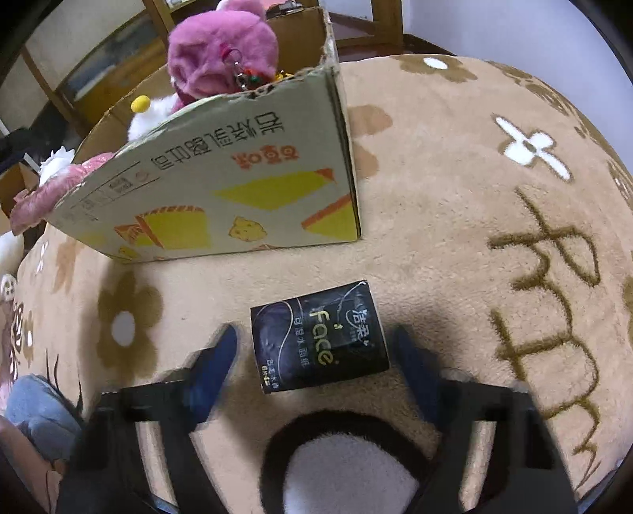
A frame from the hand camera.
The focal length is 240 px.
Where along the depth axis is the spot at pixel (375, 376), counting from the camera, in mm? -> 118
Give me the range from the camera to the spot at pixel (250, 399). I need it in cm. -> 12.6
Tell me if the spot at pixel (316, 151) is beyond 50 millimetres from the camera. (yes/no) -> yes
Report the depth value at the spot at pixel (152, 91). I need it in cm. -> 15.1
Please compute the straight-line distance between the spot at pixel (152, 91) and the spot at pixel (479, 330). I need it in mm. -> 323
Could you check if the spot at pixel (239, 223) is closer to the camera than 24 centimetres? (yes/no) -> yes
